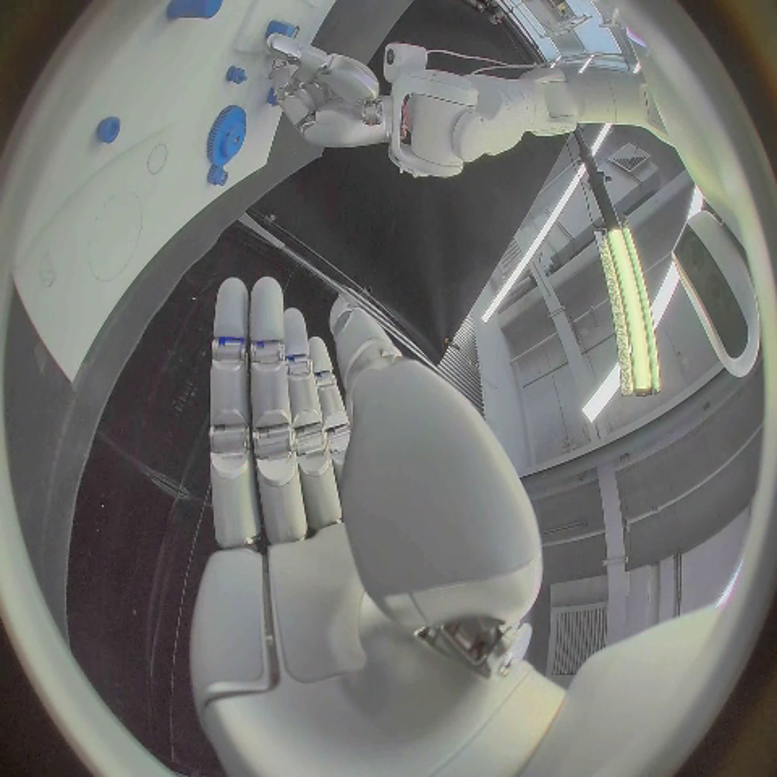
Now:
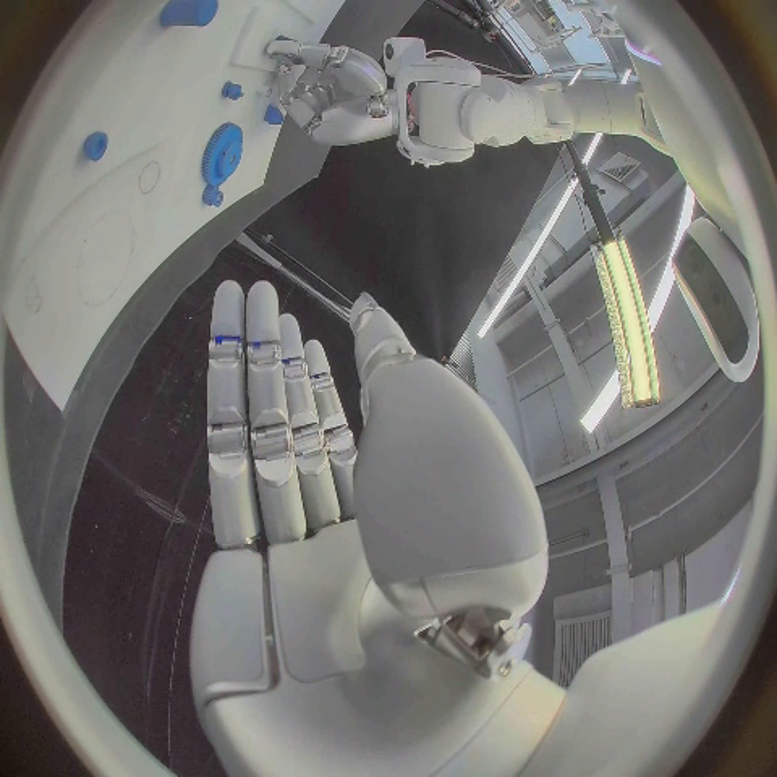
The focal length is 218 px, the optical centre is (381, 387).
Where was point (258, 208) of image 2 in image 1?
[261, 187]
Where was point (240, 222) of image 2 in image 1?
[243, 202]
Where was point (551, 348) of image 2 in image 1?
[555, 336]
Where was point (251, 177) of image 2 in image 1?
[254, 157]
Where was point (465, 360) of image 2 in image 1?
[468, 343]
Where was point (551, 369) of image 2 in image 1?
[554, 357]
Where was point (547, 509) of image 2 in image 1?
[547, 496]
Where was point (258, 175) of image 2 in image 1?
[261, 155]
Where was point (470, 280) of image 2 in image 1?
[474, 263]
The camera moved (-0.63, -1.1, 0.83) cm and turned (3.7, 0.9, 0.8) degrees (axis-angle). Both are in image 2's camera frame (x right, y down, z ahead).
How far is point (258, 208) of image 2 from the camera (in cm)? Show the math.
Match in image 1: (261, 187)
Lens distortion: too large to triangulate
Depth ≈ 33.6 cm
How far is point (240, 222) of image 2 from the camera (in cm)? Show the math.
Match in image 1: (243, 202)
Lens distortion: too large to triangulate
Depth ≈ 29.8 cm
